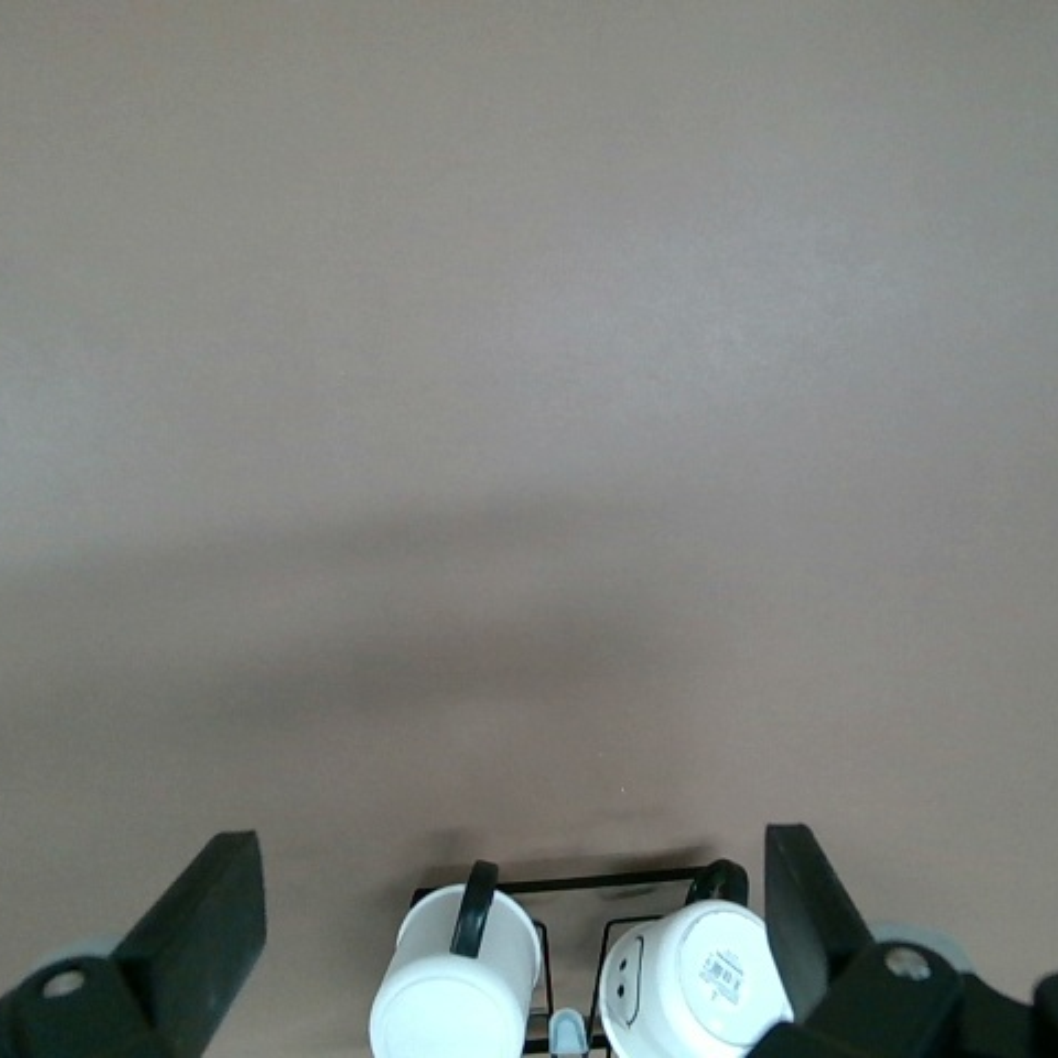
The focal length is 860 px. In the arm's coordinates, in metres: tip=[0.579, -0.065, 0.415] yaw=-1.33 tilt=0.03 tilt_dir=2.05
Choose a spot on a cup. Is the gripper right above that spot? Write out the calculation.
Cup: at (466, 968)
Going straight down, the gripper lands at: (571, 543)
Offset right in the image ≈ -0.058 m
Offset up in the image ≈ -0.218 m
Image right, in the arm's axes = (cos(yaw), sin(yaw)) = (cos(-1.33), sin(-1.33)) = (0.238, -0.971)
Image up, in the arm's axes = (-sin(yaw), cos(yaw)) = (0.971, 0.238)
Move = offset right × image right + offset up × image up = -0.058 × (0.238, -0.971) + (-0.218) × (0.971, 0.238) = (-0.225, 0.004) m
New position = tip + move = (0.579, -0.065) + (-0.225, 0.004) = (0.354, -0.061) m
Distance to move = √((-0.225)² + 0.004²) = 0.225 m
Lined up (within 0.02 m)? 0.225 ≥ 0.02, so no
